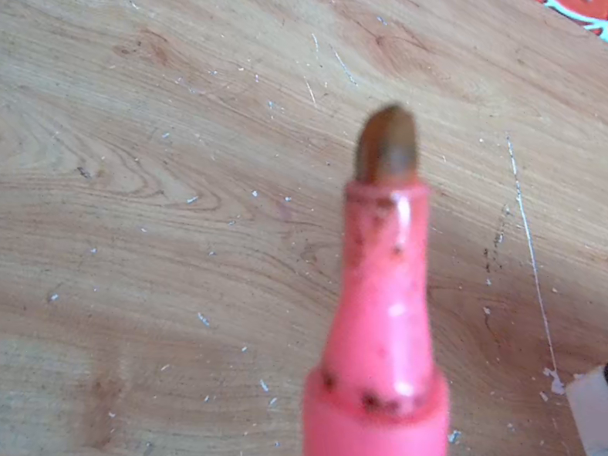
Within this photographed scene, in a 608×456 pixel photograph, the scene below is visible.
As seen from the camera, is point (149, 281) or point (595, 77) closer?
point (149, 281)

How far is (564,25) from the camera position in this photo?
1.611ft

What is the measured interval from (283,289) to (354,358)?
0.22 meters

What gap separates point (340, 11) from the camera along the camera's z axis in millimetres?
375

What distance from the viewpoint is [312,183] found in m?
0.30

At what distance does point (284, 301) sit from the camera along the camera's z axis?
0.863 ft

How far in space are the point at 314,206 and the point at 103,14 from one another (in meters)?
0.15

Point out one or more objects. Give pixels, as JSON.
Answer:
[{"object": "pink pen", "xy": [373, 430]}]

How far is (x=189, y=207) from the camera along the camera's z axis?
26.8cm

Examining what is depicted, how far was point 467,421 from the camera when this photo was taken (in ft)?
0.88

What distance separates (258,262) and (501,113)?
0.784 ft

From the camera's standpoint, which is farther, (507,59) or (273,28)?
(507,59)

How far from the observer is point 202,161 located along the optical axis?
0.28 metres

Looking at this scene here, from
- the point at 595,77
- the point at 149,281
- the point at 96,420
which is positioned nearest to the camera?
the point at 96,420

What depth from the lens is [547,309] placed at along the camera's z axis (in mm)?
322

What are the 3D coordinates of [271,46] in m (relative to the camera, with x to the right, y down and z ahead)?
(-0.018, -0.109, 0.336)

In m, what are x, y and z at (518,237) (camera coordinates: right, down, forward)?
(0.147, 0.006, 0.340)

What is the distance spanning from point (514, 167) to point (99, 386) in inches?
11.78
